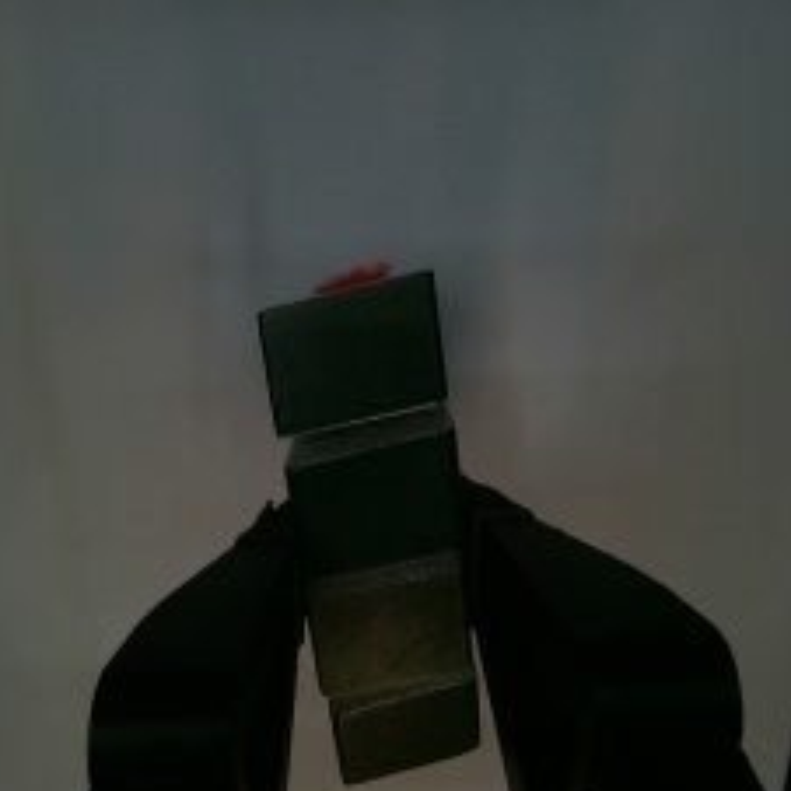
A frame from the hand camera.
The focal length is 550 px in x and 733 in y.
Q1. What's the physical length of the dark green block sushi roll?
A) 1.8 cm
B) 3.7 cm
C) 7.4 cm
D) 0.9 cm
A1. B) 3.7 cm

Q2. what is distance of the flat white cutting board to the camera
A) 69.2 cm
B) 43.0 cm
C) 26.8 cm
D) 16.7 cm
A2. D) 16.7 cm

